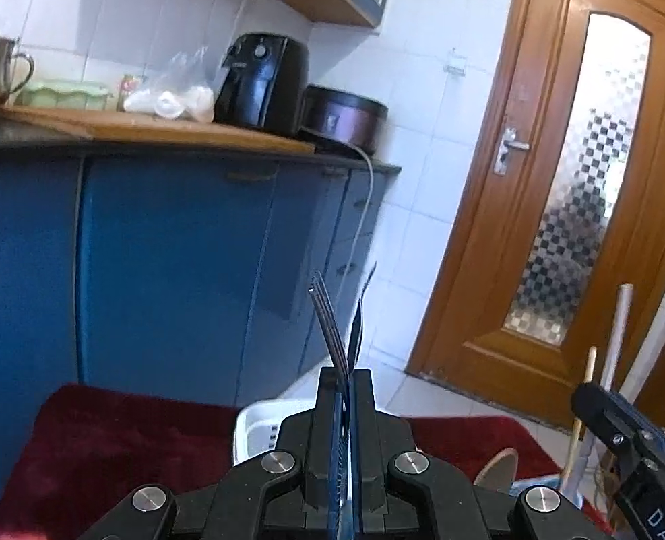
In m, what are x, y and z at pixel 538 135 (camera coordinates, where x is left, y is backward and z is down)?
(-0.726, -1.293, -0.479)

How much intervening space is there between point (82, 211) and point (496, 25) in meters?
1.477

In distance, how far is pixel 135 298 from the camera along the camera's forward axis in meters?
0.608

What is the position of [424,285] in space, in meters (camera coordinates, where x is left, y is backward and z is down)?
(-0.355, -1.579, 0.059)

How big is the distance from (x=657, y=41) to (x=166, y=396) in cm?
188.9

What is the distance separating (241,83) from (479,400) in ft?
4.693

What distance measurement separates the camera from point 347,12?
4.297 ft

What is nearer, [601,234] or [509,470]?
[509,470]

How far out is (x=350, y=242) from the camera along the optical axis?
1.394 metres

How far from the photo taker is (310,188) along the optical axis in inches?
39.88

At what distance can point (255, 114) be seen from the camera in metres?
1.005

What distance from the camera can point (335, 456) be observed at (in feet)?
0.278

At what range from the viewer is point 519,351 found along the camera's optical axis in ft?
4.809

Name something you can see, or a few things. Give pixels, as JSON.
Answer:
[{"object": "steel fork", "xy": [328, 322]}]

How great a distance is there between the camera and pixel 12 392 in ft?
1.373

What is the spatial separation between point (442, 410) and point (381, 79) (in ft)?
4.219

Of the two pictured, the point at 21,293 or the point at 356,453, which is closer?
the point at 356,453
